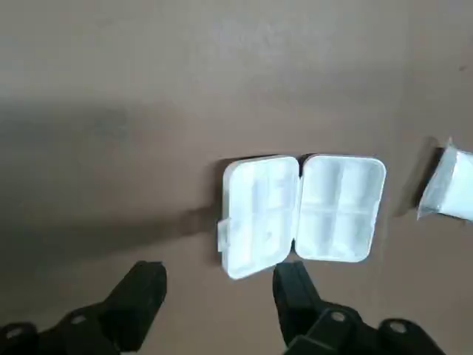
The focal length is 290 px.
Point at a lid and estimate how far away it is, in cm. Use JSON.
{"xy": [326, 210], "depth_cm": 28.3}
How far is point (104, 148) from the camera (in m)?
0.229
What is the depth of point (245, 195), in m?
0.251
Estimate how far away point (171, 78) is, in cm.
22.5
